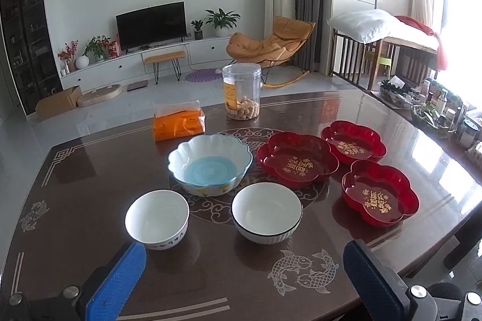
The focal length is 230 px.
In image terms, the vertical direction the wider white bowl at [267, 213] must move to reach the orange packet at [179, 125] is up.
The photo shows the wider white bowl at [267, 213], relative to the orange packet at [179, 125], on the right.
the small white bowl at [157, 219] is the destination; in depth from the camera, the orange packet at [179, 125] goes closer
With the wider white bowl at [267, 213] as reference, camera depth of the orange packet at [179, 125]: farther.
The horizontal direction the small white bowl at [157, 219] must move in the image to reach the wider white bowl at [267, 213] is right.
